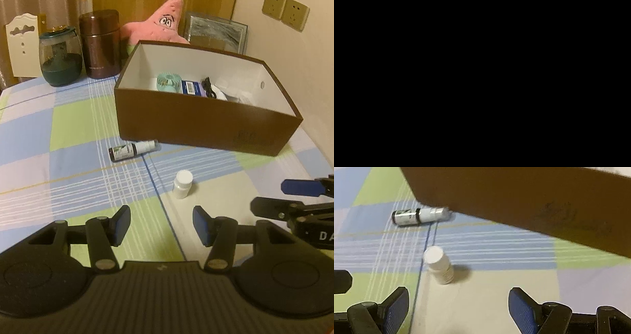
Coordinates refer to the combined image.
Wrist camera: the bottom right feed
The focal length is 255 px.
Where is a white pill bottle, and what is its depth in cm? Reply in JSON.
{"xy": [440, 264], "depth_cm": 28.1}
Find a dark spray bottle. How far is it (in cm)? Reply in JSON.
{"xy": [420, 215], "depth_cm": 37.2}
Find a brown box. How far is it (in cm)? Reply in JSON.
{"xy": [531, 203], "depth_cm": 28.2}
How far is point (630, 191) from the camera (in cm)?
19.4
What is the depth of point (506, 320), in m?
0.26
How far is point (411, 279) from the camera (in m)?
0.33
